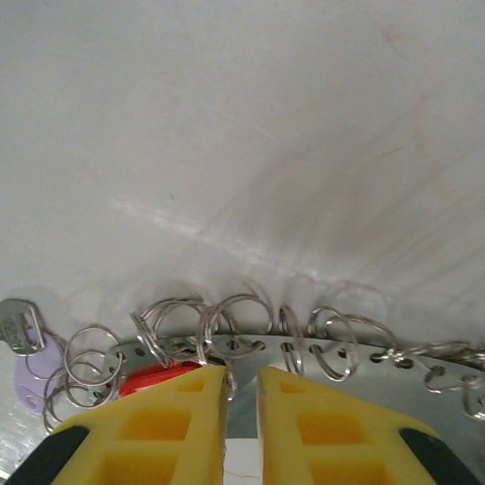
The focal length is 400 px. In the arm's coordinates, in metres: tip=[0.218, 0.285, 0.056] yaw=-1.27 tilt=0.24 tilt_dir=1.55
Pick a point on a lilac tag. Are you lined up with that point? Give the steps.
Lilac tag: pixel (28, 384)
Spot straight below the gripper: (269, 298)
Error right in the picture ≈ -0.109 m
Error up in the picture ≈ -0.062 m
Picture right, in the arm's axes = (cos(yaw), sin(yaw)) = (cos(-1.27), sin(-1.27)) = (0.296, -0.955)
Picture up, in the arm's axes = (-sin(yaw), cos(yaw)) = (0.955, 0.296)
Move = error right · picture right + error up · picture up = -0.109 · (0.296, -0.955) + (-0.062) · (0.955, 0.296) = (-0.091, 0.086) m
New position = tip + move = (0.218, 0.285) + (-0.091, 0.086) = (0.127, 0.371) m
Distance to move = √((-0.091)² + 0.086²) = 0.125 m
Lined up (within 0.02 m)? 0.125 ≥ 0.02, so no
